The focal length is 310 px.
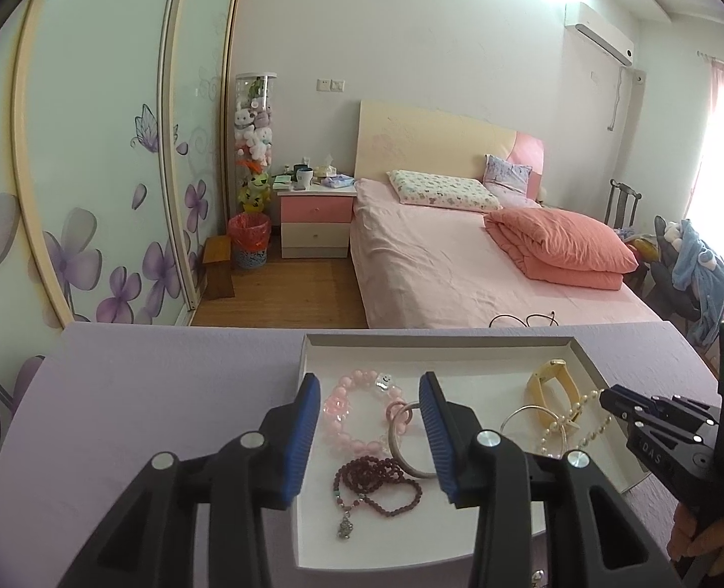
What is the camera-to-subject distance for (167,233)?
1.14m

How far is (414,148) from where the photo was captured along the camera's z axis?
6.270 feet

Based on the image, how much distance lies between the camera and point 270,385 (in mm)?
272

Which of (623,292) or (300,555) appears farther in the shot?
(623,292)

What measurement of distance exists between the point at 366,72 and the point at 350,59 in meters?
0.14

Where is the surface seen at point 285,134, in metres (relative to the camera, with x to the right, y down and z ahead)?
(-0.509, -1.058, 1.807)

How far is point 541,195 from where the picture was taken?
2.17m

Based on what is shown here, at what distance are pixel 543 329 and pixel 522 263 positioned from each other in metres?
0.96

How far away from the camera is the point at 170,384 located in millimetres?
252

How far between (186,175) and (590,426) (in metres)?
1.65

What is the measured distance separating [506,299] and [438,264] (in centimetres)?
29.3

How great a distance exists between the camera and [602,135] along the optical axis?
6.454 ft

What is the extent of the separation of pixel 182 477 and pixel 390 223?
144.7cm

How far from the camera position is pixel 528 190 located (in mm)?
2104

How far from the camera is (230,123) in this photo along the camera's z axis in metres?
1.63

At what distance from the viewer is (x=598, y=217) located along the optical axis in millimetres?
2465

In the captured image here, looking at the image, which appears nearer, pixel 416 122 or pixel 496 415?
pixel 496 415

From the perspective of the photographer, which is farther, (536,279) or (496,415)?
(536,279)

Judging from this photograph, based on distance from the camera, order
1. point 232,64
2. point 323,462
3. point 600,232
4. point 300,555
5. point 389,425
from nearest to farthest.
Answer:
point 300,555
point 323,462
point 389,425
point 600,232
point 232,64

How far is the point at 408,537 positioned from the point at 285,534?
8.6 cm

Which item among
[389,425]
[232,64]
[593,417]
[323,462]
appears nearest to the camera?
[323,462]

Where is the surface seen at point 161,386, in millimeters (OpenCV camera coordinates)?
(-198, 88, 247)

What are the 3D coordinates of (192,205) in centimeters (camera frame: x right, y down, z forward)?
(-86.8, -46.2, 137.1)
